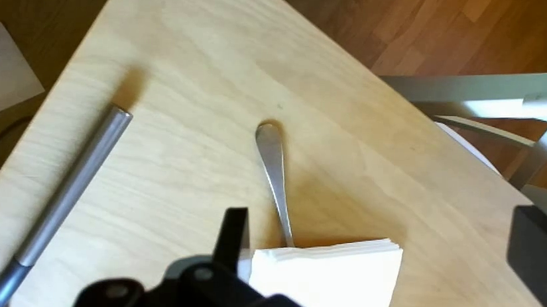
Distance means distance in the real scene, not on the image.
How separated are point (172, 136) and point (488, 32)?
117.3cm

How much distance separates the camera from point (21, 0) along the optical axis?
1043mm

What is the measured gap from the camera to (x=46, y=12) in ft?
3.48

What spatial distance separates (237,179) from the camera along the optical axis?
47.5cm

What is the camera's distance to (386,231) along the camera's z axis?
1.749ft

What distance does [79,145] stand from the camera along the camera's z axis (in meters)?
0.43

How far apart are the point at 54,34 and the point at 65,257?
76.4 centimetres

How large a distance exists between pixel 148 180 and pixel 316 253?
0.587ft

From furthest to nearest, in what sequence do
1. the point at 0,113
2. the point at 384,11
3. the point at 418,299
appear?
the point at 384,11, the point at 0,113, the point at 418,299

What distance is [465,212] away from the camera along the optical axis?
0.55 m

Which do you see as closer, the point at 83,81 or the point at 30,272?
the point at 83,81

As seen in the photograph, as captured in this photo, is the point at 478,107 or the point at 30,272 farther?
the point at 478,107

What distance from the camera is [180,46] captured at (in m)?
0.43

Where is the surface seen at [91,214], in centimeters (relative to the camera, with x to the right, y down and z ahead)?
(-16.7, 5.7, 45.3)

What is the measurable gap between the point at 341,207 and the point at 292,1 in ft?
2.66

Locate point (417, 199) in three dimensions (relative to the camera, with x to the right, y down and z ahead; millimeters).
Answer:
(159, 51, 529)

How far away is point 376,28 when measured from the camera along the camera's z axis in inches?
49.77
